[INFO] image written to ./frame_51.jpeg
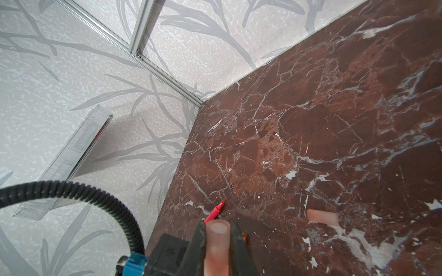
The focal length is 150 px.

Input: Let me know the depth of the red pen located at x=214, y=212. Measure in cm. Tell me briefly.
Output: About 38.7 centimeters from the camera.
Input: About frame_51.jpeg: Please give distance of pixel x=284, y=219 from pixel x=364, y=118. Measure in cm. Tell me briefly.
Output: Around 19.7 centimeters.
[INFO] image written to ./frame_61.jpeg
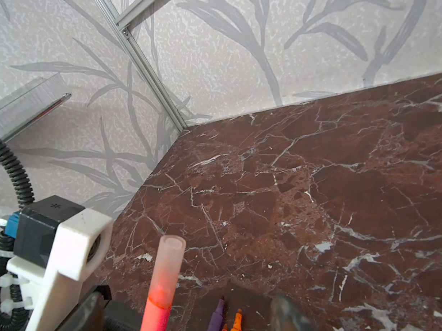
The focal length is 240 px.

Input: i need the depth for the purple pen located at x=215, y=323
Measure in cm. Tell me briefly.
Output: Maybe 33.3 centimeters.
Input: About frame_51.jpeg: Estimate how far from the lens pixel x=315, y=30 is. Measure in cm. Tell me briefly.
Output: Close to 43.3 centimeters.
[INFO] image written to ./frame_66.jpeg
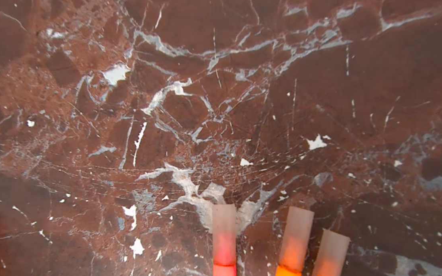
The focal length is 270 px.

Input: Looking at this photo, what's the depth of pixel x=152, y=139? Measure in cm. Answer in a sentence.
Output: Its depth is about 19.8 centimeters.
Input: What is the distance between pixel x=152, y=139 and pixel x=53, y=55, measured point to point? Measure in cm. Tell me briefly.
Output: 10.9 centimeters
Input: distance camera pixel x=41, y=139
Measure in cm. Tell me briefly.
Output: Maybe 20.5 centimeters.
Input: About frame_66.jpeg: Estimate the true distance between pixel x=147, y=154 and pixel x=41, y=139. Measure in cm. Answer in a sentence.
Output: It's about 8.7 centimeters.
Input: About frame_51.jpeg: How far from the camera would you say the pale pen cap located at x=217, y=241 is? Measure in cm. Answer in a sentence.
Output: Its depth is about 7.4 centimeters.
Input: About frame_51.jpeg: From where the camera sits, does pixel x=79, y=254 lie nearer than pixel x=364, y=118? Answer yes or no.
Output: No.
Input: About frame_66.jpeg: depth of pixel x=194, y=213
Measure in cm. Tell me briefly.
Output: 18.4 centimeters from the camera.
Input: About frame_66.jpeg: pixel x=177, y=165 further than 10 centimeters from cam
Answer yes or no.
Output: Yes.
